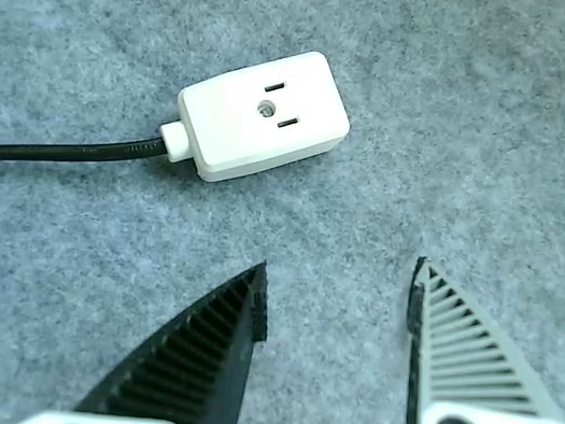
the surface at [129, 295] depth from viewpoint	15 centimetres
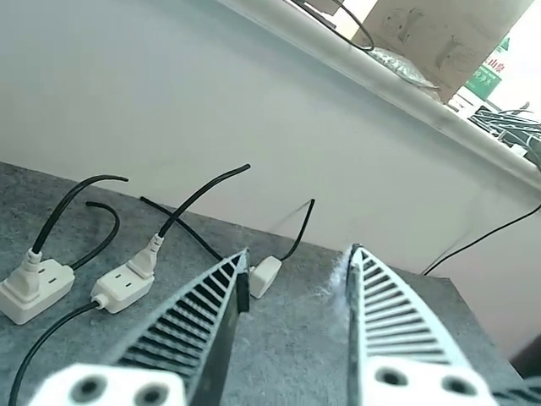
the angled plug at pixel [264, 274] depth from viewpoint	37 centimetres
